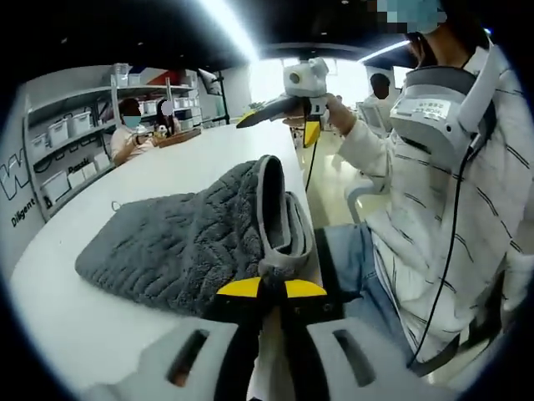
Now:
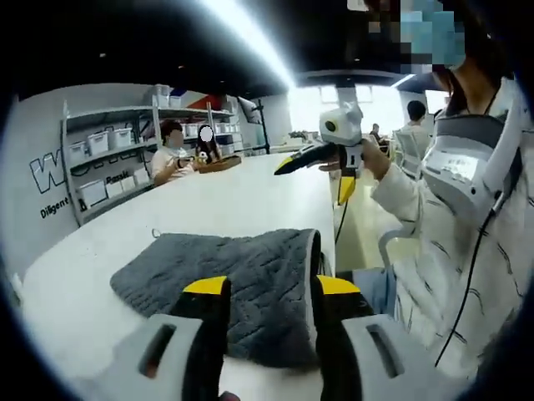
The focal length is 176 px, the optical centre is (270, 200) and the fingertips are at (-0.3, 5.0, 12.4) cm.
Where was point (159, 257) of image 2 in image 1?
[121, 226]
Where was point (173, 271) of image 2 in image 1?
[137, 235]
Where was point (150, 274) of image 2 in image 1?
[114, 244]
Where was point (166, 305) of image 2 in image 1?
[133, 271]
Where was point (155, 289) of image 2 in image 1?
[121, 258]
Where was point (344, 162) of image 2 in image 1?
[308, 112]
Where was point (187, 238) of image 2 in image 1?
[149, 202]
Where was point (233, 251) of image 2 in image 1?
[198, 203]
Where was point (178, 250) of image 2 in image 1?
[140, 215]
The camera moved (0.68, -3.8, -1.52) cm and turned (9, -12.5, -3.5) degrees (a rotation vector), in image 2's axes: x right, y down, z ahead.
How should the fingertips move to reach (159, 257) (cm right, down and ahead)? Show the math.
Same point in image 1: (121, 226)
Lens distortion: too large to triangulate
Estimated depth ≈ 25.7 cm
Right of the camera ≈ -19.8 cm
Down from the camera ≈ 10.2 cm
Offset = (right, down, depth) - fingertips = (-19.8, 10.2, 25.7) - (-0.3, 5.0, 12.4) = (-19.5, 5.2, 13.3) cm
Would the fingertips close on that exact spot? no
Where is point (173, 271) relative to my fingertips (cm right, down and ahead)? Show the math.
Same point in image 1: (137, 235)
Lens distortion: too large to triangulate
Estimated depth ≈ 22.3 cm
Right of the camera ≈ -14.9 cm
Down from the camera ≈ 10.9 cm
Offset = (right, down, depth) - fingertips = (-14.9, 10.9, 22.3) - (-0.3, 5.0, 12.4) = (-14.6, 5.9, 9.9) cm
Would the fingertips close on that exact spot? no
